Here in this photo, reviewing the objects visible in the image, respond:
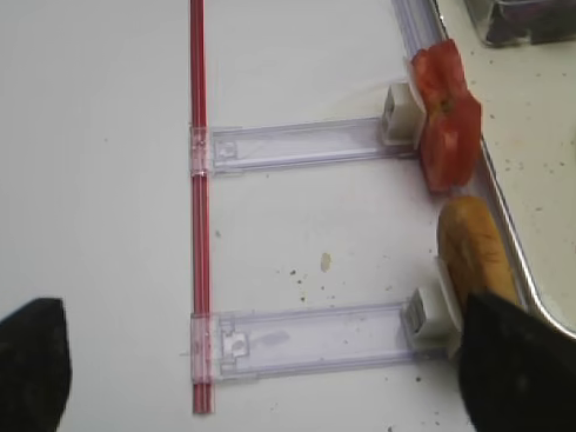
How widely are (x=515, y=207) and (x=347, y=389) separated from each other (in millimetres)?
158

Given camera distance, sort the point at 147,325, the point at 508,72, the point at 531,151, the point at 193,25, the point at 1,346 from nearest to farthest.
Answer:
1. the point at 1,346
2. the point at 147,325
3. the point at 531,151
4. the point at 508,72
5. the point at 193,25

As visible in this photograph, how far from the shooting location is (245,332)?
0.34 metres

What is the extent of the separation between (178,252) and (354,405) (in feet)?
0.46

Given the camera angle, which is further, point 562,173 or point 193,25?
point 193,25

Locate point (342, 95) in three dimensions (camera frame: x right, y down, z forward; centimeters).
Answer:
(4.0, -8.8, 42.2)

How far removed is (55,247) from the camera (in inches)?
14.32

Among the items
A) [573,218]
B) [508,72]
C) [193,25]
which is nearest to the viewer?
[573,218]

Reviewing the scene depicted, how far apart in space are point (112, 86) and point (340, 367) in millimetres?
266

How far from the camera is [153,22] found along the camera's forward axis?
464 mm

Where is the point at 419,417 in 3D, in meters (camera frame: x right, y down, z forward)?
(0.069, 0.106, 0.312)

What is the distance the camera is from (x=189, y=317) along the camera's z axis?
1.115 ft

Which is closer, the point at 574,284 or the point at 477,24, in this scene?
the point at 574,284

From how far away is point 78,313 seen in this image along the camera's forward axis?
0.346 feet

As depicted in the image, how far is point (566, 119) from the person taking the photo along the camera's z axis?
1.328ft

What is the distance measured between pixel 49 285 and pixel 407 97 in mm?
250

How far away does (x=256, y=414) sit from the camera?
0.31 metres

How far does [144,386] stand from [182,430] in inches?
1.28

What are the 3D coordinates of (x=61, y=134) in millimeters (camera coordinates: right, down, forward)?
(-163, -58, 408)

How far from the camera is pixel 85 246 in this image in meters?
0.36

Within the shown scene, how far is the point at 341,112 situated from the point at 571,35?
18.5 cm

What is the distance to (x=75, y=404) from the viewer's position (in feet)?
0.35

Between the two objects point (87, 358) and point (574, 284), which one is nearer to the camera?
point (87, 358)
